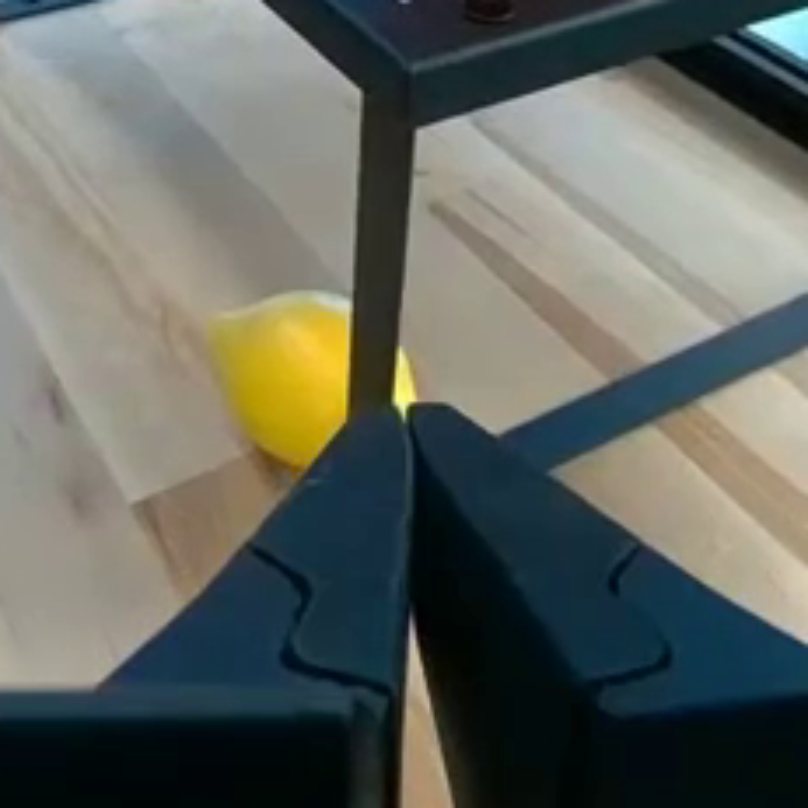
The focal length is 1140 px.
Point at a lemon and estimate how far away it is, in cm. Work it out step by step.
Location: (292, 369)
Endpoints: (279, 295), (279, 459)
Span in the image = 459 - 295 = 164 px
Real span ~ 4.1 cm
Depth = focal length * real span / span in the image = 1140 * 4.1 / 164 = 28.5 cm
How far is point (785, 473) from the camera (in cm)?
29.5
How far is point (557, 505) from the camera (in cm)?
8.1
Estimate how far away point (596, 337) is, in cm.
33.5
